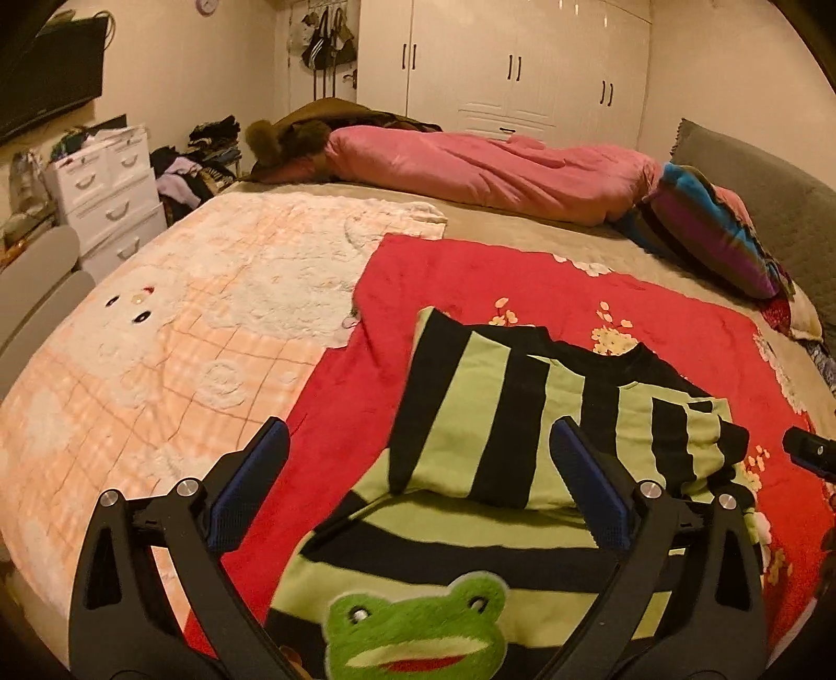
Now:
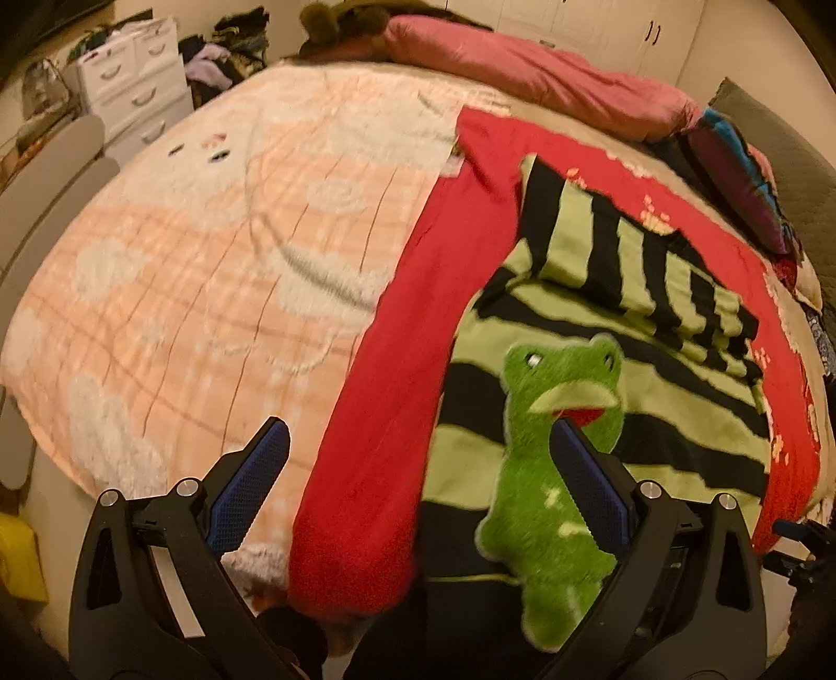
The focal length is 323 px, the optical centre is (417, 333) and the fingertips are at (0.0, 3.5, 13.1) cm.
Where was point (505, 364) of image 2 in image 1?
[329, 615]
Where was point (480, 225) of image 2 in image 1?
[353, 420]
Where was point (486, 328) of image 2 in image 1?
[315, 573]
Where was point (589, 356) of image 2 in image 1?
[434, 611]
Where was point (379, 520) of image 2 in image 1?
out of view
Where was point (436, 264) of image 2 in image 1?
[285, 486]
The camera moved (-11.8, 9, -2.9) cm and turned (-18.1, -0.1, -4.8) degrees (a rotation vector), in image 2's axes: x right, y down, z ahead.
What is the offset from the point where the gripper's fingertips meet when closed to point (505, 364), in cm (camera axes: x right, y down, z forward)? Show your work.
Same point in image 1: (329, 615)
Lens distortion: too large to triangulate
Depth by eye ≈ 19.8 cm
Right of the camera ≈ 5.6 cm
Down from the camera ≈ 2.0 cm
From the fingertips = (right, down, depth) − fingertips = (5.6, 2.0, 19.8) − (0.0, 3.5, 13.1) = (5.6, -1.5, 6.7) cm
If I closed now, would that point be between the fingertips? no
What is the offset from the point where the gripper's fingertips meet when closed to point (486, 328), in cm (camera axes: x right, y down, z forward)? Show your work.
Same point in image 1: (315, 573)
Lens distortion: too large to triangulate
Depth by eye ≈ 21.3 cm
Right of the camera = (x − centre x) × depth ÷ focal length = (486 − 417) × 21.3 ÷ 323 = 4.6 cm
Down from the camera = (y − centre y) × depth ÷ focal length = (328 − 333) × 21.3 ÷ 323 = -0.3 cm
From the fingertips = (right, down, depth) − fingertips = (4.6, -0.3, 21.3) − (0.0, 3.5, 13.1) = (4.6, -3.8, 8.2) cm
If I closed now, would that point be between the fingertips? no
